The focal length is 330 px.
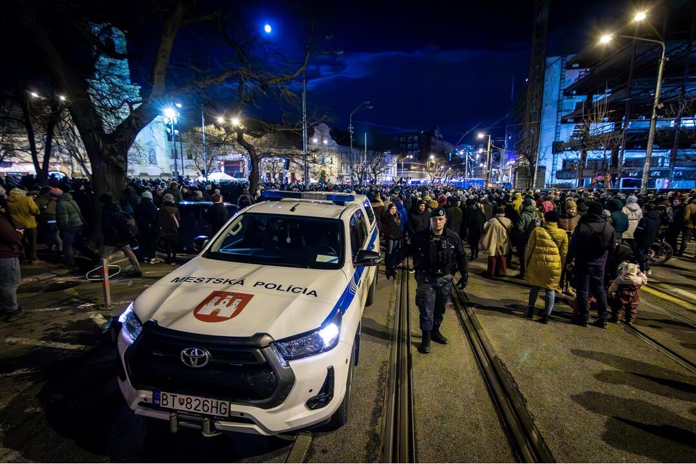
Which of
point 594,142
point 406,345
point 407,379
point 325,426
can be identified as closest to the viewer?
point 325,426

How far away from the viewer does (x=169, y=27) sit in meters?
9.45

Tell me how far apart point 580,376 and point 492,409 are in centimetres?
144

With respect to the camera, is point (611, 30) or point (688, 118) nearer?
point (688, 118)

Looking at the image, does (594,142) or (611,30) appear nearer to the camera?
(594,142)

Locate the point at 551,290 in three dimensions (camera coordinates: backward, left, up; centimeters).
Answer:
(-537, -328, -94)

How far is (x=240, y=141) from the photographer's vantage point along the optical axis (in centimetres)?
1719

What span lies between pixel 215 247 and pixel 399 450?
9.58ft

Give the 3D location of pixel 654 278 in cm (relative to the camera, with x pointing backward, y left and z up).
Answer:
(-811, -744, -113)

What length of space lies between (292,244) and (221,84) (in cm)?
1015

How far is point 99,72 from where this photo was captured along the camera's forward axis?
9.91 m

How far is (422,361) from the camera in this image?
4289mm

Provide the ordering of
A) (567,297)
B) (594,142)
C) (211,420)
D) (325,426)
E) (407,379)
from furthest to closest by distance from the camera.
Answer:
(594,142) > (567,297) > (407,379) > (325,426) > (211,420)

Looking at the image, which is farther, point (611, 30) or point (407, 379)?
point (611, 30)

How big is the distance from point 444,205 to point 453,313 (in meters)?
5.97

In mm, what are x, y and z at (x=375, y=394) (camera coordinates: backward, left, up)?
(-3574, -293, -1741)

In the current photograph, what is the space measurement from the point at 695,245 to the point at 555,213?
11.8 metres

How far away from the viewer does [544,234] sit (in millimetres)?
5301

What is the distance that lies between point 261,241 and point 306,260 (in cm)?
91

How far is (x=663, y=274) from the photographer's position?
845 cm

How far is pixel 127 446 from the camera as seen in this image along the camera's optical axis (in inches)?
110

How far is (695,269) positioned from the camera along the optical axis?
893 centimetres

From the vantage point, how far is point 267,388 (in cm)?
240
